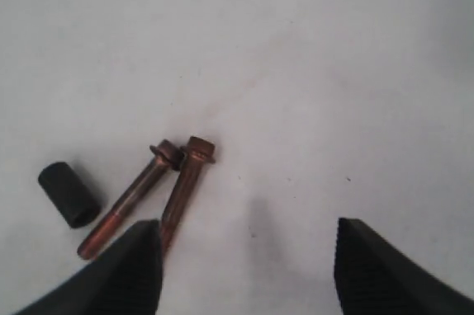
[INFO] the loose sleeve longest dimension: 3.6 cm.
